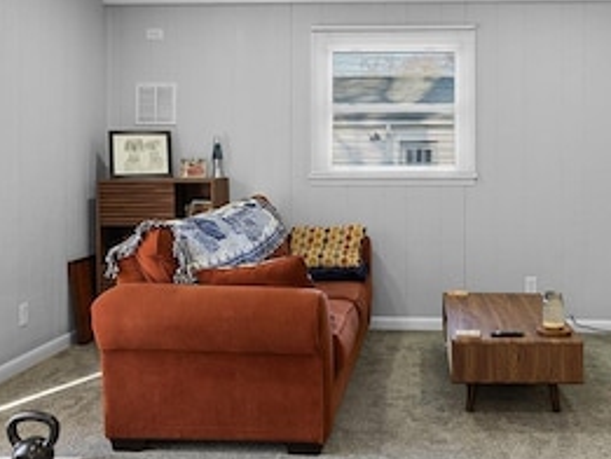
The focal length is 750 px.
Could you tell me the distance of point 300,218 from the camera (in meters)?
5.58

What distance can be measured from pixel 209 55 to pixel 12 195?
1808 mm

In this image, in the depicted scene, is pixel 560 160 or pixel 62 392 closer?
pixel 62 392

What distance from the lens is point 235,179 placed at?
18.5 ft

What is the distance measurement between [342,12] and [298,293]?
3054 millimetres

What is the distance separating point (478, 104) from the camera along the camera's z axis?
5322 millimetres

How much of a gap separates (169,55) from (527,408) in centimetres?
361

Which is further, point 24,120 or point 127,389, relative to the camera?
point 24,120

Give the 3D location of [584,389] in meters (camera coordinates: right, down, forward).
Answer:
(1.51, 0.86, 3.95)

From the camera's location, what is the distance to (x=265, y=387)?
10.4ft

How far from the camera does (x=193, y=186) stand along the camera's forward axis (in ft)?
18.1

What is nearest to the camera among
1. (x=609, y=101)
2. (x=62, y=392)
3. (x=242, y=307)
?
(x=242, y=307)

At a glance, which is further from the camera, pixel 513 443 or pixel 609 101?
pixel 609 101

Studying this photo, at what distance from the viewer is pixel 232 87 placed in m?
5.58

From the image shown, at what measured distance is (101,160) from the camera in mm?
5670

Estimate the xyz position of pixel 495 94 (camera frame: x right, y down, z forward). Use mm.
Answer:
(1388, -982, 5298)

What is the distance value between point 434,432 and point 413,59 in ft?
9.77

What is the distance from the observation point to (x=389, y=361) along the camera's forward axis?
4589mm

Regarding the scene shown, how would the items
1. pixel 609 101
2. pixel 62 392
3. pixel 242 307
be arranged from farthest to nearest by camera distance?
pixel 609 101
pixel 62 392
pixel 242 307

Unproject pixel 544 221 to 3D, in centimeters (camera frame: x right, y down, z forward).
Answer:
(175, -6, 531)

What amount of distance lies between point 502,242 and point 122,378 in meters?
3.09

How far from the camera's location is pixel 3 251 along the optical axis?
4458 mm

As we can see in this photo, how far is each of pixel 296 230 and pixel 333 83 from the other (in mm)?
1140
